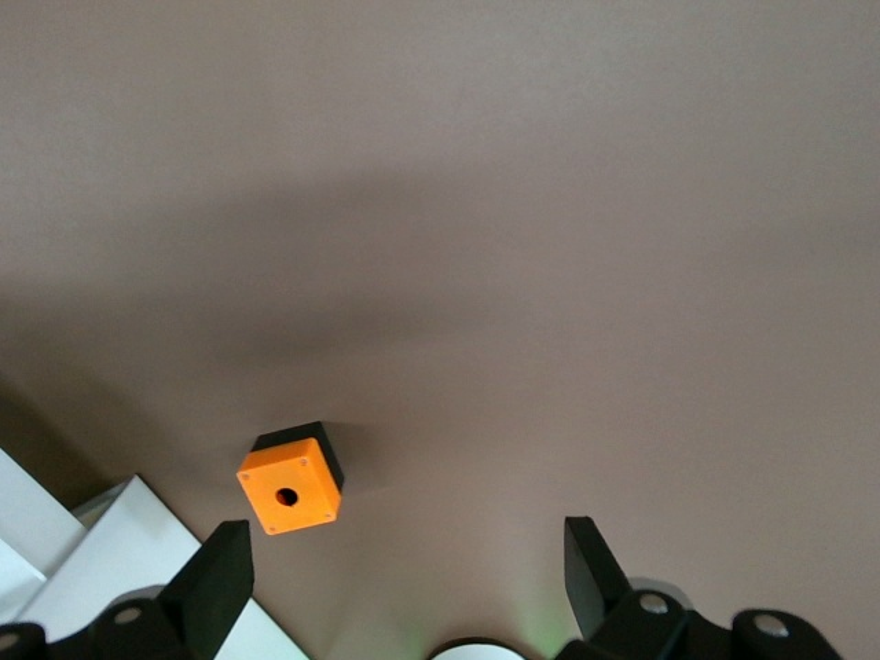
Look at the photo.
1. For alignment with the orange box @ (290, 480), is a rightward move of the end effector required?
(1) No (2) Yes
(1)
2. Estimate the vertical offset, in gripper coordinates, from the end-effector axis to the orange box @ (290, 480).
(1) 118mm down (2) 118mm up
(1)
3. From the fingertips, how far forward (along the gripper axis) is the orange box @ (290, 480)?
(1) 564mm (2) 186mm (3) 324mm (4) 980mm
(3)
